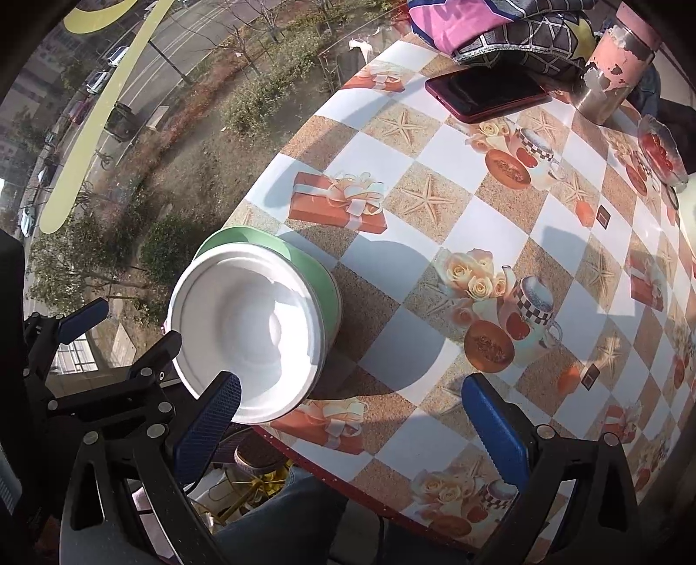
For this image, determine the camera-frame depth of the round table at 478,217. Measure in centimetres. Depth: 21 cm.
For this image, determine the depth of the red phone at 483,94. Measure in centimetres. Depth: 21 cm.
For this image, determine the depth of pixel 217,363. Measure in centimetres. Depth: 18 cm.
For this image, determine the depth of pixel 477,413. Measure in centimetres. Depth: 9 cm.
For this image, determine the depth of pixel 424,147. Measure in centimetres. Depth: 22 cm.
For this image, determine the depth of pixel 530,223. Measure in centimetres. Depth: 21 cm.
